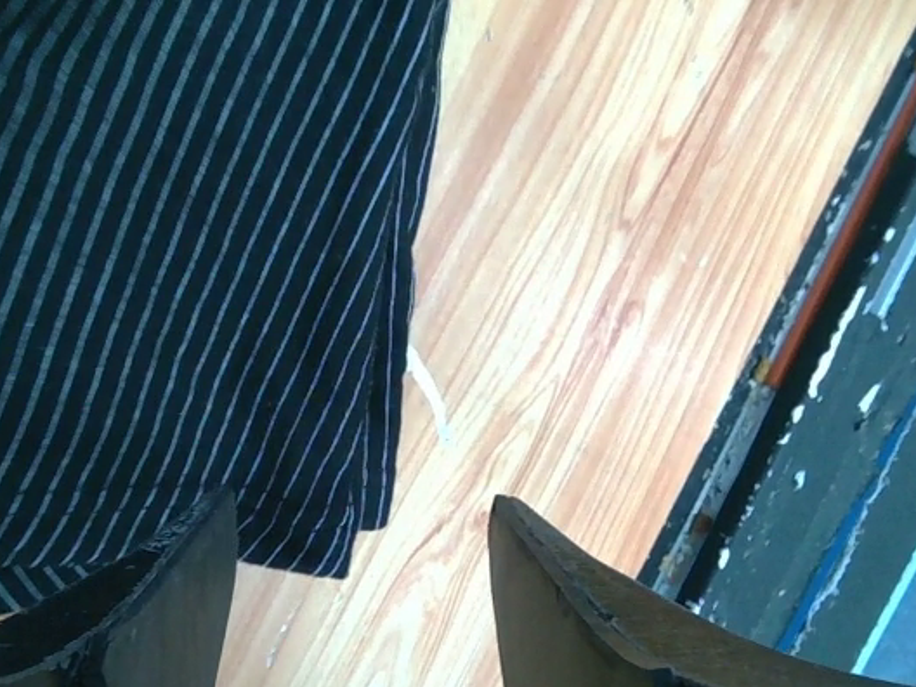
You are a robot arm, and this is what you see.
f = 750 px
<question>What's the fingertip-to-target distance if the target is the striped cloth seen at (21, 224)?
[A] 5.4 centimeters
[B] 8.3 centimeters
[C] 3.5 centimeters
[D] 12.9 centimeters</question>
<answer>B</answer>
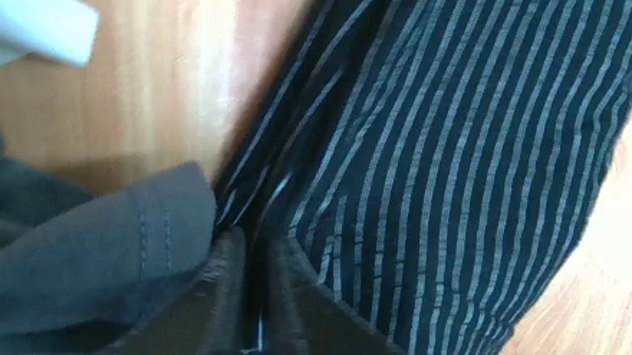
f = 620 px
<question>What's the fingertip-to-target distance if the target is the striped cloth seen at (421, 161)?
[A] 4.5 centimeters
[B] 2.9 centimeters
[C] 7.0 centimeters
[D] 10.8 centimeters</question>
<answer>A</answer>
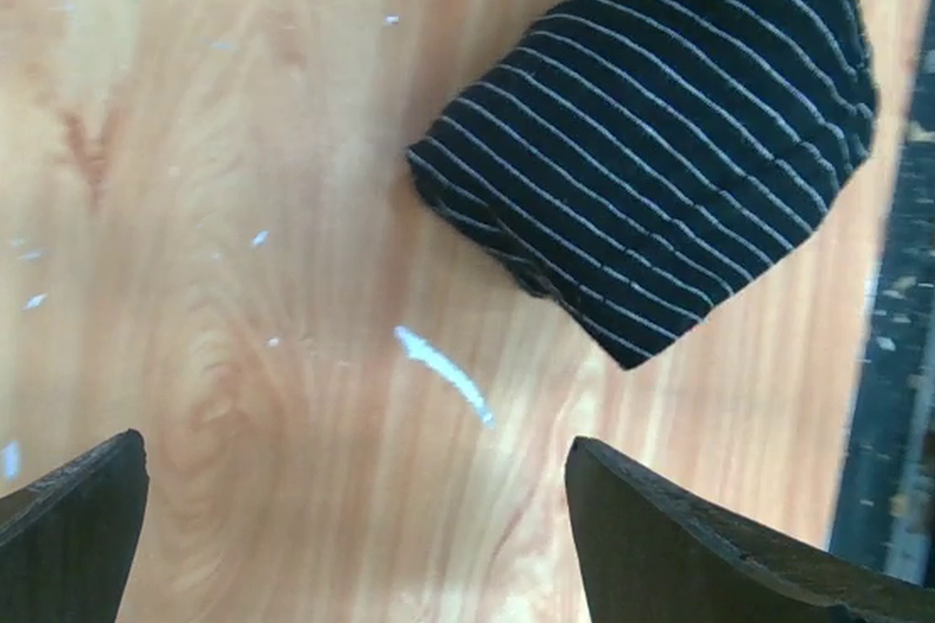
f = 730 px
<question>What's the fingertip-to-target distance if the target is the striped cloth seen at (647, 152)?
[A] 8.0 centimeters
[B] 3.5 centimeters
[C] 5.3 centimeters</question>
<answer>A</answer>
